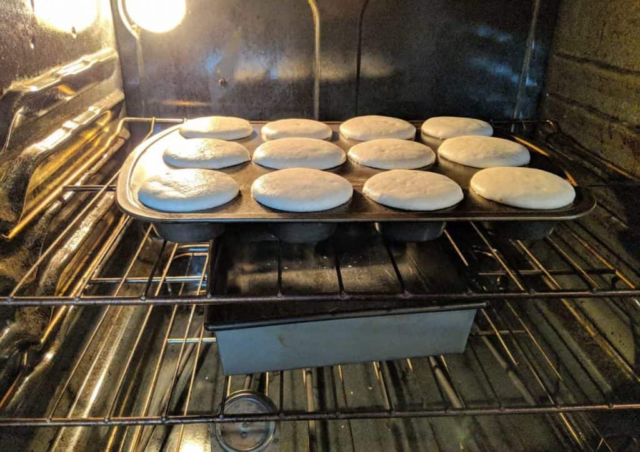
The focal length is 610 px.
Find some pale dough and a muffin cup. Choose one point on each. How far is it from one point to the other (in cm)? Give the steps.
Pale dough: at (523, 187), depth ≈ 48.2 cm
Muffin cup: at (189, 231), depth ≈ 45.7 cm
Gap in the image plane ≈ 26.3 cm
Depth gap = 48.2 - 45.7 = 2.5 cm
Straight-line distance = √(gap in the image plane² + depth gap²) = √(26.3² + 2.5²) = 26.4 cm
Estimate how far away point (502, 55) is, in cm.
66.6
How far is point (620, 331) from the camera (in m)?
0.55
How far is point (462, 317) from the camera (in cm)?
50.5
